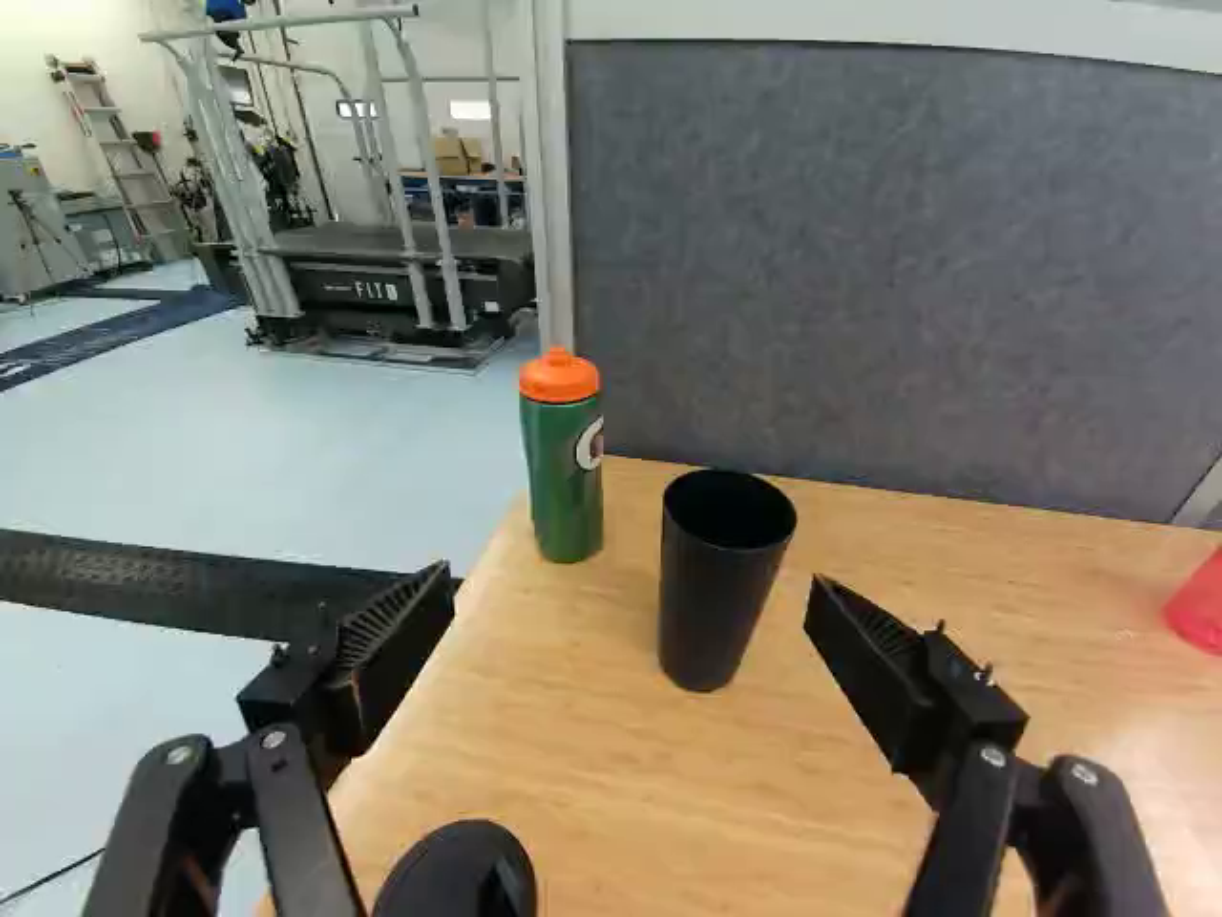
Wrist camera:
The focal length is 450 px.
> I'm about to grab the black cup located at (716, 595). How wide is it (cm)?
7.7 cm wide.
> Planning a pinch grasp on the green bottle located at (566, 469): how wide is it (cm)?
About 7.0 cm.
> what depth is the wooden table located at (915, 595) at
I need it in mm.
About 463 mm from the camera.
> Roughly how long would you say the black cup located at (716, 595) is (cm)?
around 17.4 cm
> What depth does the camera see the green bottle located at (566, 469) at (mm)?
It's about 415 mm away.
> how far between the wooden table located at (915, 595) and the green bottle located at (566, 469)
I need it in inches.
My estimate is 14.9 in.
